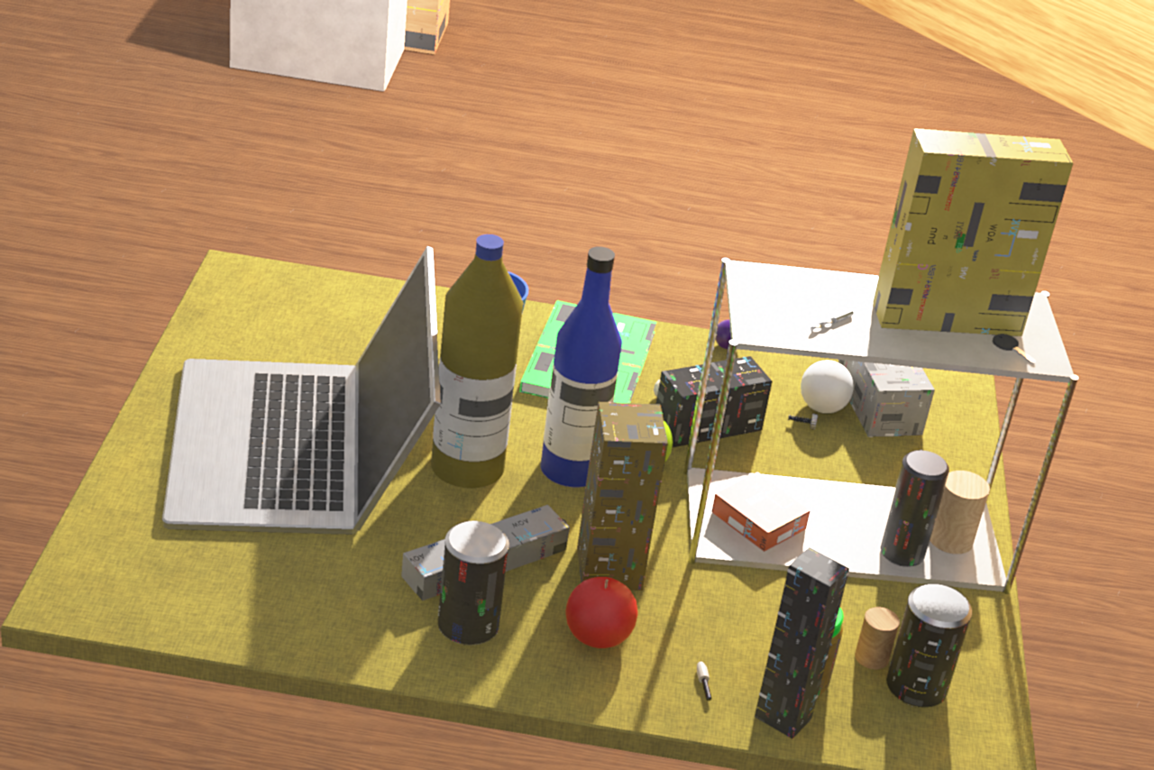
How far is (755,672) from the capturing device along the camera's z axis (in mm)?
2040

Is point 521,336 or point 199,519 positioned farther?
point 521,336

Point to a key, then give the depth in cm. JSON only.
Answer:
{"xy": [1010, 345], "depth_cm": 205.5}

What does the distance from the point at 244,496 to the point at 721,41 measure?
305.3cm

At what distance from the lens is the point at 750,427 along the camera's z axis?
239.0 centimetres

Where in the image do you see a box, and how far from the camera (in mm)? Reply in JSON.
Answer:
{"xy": [890, 398], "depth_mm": 2386}

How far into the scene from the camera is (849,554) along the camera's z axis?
7.241ft

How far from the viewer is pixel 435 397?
6.752 feet

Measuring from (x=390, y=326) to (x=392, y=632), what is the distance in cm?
44.2

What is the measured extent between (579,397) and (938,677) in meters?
0.51

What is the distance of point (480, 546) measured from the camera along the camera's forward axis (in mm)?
1969

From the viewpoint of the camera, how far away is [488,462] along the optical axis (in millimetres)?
2228

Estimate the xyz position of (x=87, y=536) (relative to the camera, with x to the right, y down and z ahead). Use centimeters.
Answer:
(-53.6, 16.6, 209.9)

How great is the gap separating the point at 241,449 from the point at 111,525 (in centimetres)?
18.8

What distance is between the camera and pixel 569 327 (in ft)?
7.11

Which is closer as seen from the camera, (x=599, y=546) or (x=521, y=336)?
(x=599, y=546)

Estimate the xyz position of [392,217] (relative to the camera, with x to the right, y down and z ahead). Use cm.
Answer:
(-38.9, -35.3, 403.5)

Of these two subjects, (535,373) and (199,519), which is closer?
(199,519)

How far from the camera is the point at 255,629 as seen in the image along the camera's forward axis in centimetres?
200.8
